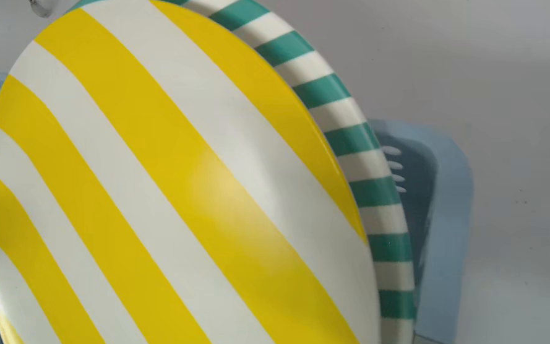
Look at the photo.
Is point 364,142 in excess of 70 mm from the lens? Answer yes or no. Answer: Yes
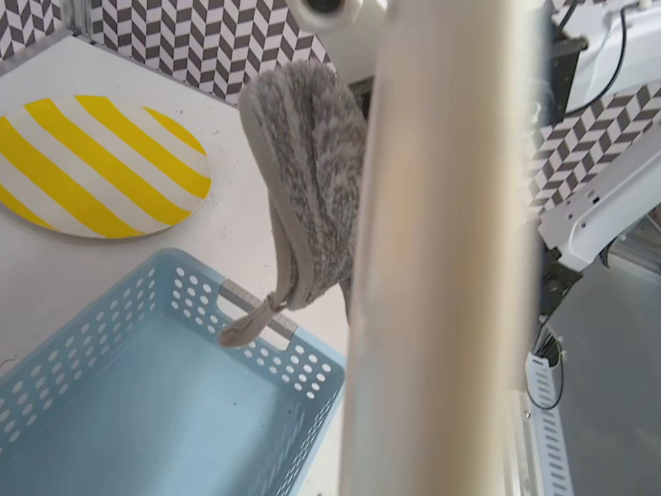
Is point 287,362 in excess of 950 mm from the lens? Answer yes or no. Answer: No
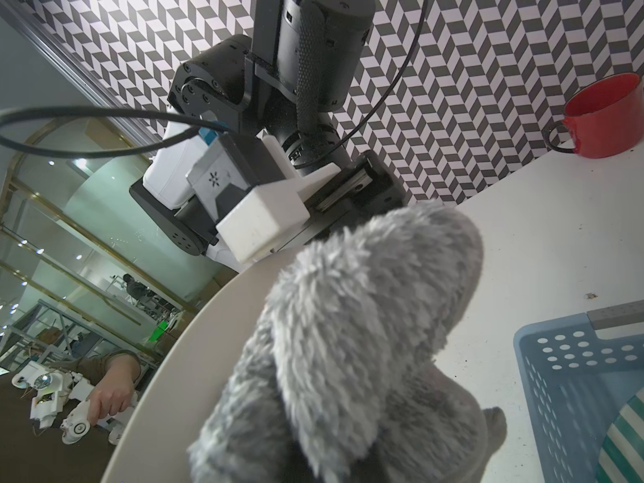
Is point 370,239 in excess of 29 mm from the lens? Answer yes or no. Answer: Yes
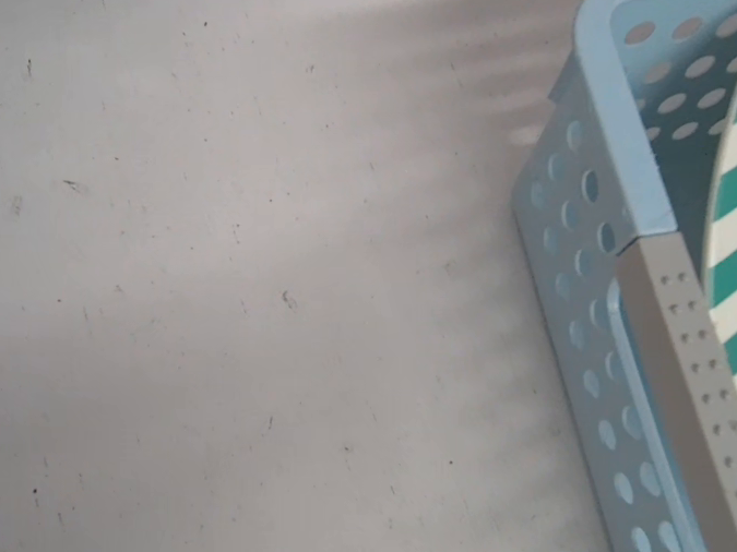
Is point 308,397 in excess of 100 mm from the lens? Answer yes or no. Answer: Yes
